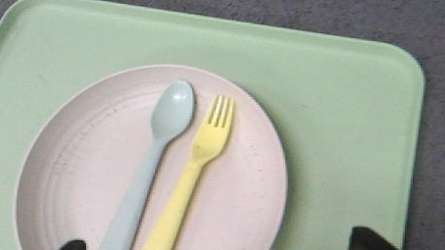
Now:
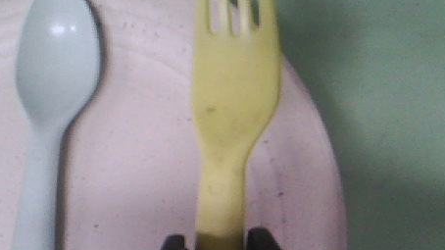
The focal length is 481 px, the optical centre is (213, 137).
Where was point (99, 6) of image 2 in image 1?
[197, 94]
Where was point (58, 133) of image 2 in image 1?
[163, 144]
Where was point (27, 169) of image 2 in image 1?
[145, 157]
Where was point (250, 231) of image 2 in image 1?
on the gripper
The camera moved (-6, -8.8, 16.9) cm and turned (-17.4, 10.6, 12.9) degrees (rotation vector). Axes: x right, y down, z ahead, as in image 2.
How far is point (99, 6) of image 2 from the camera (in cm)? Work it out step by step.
Match in image 1: (197, 94)
Lens distortion: small
Without the rotation = (197, 94) rotated by (17.4, -10.6, -12.9) degrees = (74, -49)
Shift in y = -49 - 6 = -55 px
Pixels from centre = -49 - 137 = -186 px
Depth = (focal length * move down - pixels from centre * move ahead) / shift = (481 * (-8.8) - (-186) * 16.9) / (-55) = (-4232.8 - (-3143.4)) / (-55) = -1089.4 / (-55) = 19.8 cm
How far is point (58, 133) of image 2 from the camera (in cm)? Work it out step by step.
Match in image 1: (163, 144)
Lens distortion: small
Without the rotation = (163, 144) rotated by (17.4, -10.6, -12.9) degrees = (52, 15)
Shift in y = 15 - 133 = -118 px
Pixels from centre = 15 - 137 = -122 px
Depth = (focal length * move down - pixels from centre * move ahead) / shift = (481 * (-8.8) - (-122) * 16.9) / (-118) = (-4232.8 - (-2061.8)) / (-118) = -2171 / (-118) = 18.4 cm
